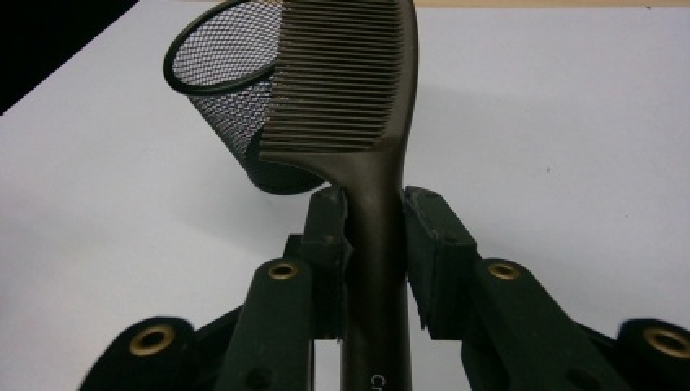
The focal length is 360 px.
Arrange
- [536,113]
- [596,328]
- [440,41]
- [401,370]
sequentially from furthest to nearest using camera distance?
1. [440,41]
2. [536,113]
3. [596,328]
4. [401,370]

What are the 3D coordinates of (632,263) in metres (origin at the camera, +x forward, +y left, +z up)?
(0.173, -0.142, -0.034)

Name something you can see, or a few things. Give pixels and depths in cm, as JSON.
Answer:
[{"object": "comb", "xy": [350, 80], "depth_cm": 10.4}]

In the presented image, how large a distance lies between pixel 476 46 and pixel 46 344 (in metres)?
0.377

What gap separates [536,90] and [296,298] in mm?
252

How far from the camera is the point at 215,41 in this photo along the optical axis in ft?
0.724

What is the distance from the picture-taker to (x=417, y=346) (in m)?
0.176

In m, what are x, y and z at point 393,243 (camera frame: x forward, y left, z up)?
(0.092, -0.013, -0.013)

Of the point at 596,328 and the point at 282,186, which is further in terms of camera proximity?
the point at 282,186

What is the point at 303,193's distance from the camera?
0.247 metres

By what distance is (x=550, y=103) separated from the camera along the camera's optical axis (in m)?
0.239

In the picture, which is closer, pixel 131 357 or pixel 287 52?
pixel 131 357

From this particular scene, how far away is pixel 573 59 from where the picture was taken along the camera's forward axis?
25.5cm

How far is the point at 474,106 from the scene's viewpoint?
0.253 metres

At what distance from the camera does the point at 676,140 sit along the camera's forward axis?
0.203 m

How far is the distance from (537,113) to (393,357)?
0.218 m

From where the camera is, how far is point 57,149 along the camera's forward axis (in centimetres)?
35.3

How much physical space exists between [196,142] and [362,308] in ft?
0.882
